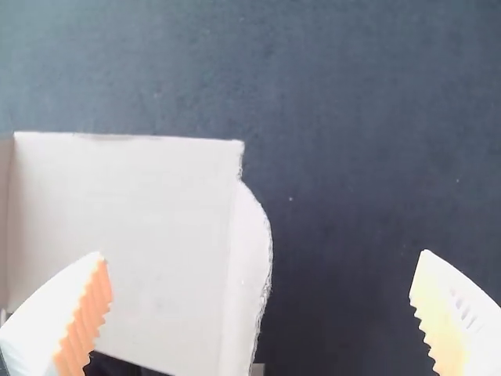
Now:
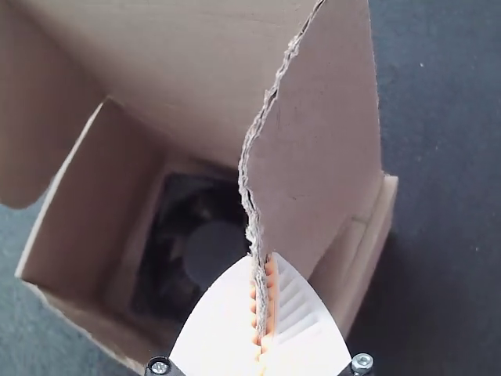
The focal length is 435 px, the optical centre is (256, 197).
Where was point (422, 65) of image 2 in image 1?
[292, 196]
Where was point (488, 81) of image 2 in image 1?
[368, 201]
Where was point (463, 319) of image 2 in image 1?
out of view
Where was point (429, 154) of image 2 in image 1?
[301, 302]
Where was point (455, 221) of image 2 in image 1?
[331, 362]
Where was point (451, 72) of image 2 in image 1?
[325, 199]
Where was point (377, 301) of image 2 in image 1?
out of view
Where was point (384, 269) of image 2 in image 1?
out of view
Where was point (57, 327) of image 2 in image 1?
out of view
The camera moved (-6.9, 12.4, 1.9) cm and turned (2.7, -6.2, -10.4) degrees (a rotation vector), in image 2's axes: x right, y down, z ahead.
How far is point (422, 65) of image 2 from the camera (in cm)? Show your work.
Match in image 1: (292, 196)
Lens distortion: too large to triangulate
Estimated depth: about 29.6 cm
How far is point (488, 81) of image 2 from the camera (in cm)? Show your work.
Match in image 1: (368, 201)
Lens distortion: too large to triangulate
Estimated depth: about 27.6 cm
